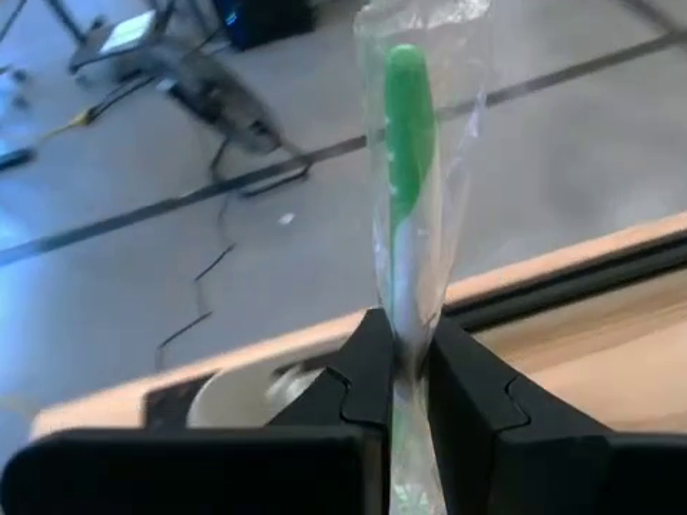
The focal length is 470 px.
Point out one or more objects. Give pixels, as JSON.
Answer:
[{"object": "wrapped green toothbrush", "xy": [402, 158]}]

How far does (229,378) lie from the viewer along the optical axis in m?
0.261

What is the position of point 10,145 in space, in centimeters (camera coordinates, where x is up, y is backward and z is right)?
(61.7, -261.2, -182.6)

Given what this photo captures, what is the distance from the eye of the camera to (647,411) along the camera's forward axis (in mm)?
261

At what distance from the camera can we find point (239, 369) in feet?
0.857

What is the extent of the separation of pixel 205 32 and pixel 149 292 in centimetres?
179.4

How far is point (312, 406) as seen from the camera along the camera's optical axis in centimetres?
6.5

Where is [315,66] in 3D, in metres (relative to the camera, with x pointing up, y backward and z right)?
(0.941, -2.297, -0.134)

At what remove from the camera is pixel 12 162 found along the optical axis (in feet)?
8.139

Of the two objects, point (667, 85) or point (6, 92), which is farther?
point (6, 92)

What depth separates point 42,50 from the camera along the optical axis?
3293 millimetres

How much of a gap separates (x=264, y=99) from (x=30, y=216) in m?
1.190

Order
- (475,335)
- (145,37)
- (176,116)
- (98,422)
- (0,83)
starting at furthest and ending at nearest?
(0,83)
(145,37)
(176,116)
(98,422)
(475,335)

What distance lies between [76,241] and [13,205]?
570 millimetres

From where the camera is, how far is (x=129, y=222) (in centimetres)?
192.9

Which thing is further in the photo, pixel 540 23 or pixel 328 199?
pixel 540 23

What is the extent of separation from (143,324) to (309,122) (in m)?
1.061

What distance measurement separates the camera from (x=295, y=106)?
212.7 cm
